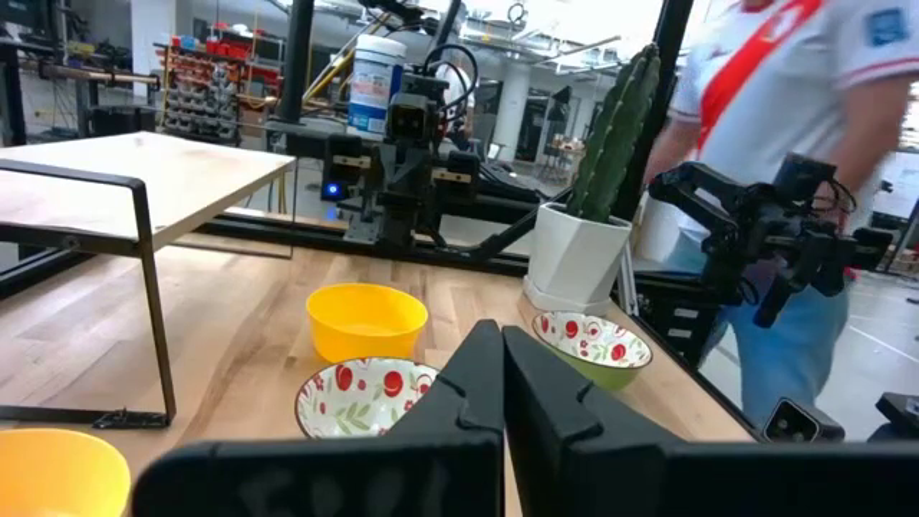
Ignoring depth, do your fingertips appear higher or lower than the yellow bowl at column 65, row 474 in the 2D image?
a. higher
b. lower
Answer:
a. higher
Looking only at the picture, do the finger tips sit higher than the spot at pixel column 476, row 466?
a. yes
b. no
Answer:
a. yes
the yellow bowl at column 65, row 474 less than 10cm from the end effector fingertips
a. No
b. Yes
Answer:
a. No
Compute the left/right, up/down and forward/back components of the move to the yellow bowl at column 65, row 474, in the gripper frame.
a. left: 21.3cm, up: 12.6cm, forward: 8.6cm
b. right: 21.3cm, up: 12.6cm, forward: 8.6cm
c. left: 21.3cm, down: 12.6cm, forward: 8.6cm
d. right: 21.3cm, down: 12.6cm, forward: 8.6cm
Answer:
c. left: 21.3cm, down: 12.6cm, forward: 8.6cm
